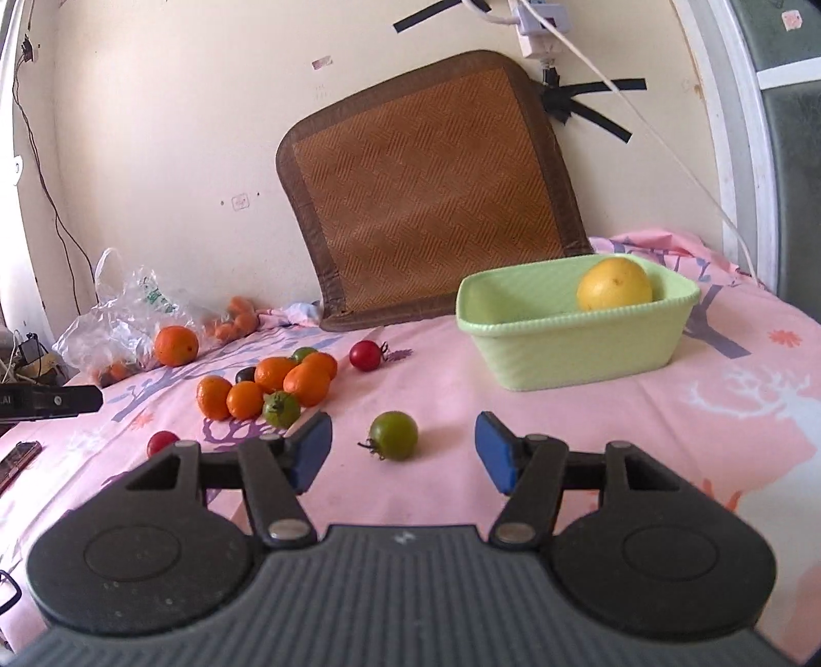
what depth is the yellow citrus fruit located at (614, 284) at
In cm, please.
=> 24.2
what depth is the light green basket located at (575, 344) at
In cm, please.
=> 21.1
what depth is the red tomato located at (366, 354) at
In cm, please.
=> 32.9
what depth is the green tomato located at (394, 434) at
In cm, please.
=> 20.2
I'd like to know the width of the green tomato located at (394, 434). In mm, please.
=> 28
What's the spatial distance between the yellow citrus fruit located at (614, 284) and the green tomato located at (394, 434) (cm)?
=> 18.4
